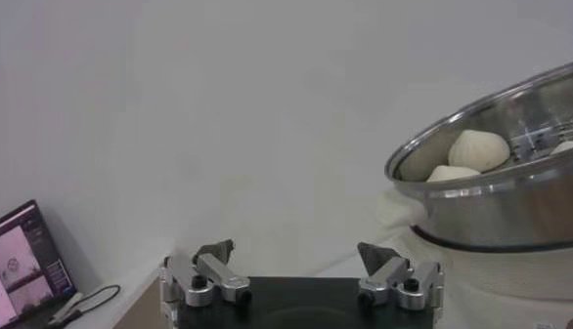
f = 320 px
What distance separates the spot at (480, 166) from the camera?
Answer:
42.1 centimetres.
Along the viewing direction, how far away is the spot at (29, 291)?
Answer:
74.3 centimetres.
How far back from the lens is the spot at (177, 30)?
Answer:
66.6 centimetres.
